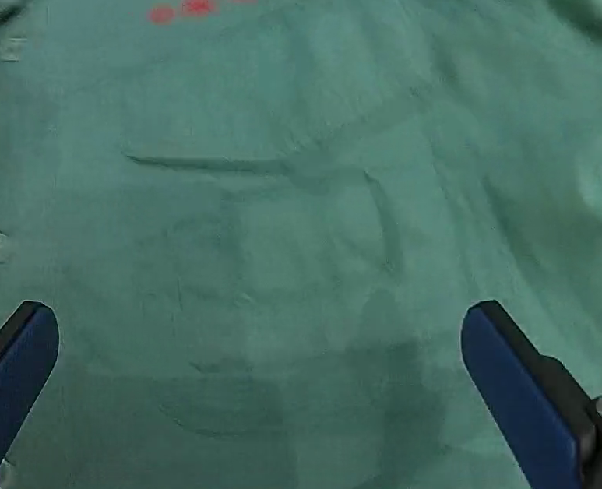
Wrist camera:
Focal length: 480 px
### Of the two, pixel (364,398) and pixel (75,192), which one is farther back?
pixel (75,192)

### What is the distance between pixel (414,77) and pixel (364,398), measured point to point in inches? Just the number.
5.2

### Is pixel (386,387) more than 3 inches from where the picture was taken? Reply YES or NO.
YES.

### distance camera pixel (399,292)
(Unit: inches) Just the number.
7.0

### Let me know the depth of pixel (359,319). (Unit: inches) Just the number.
7.1

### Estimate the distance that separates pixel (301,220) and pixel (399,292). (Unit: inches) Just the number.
1.9

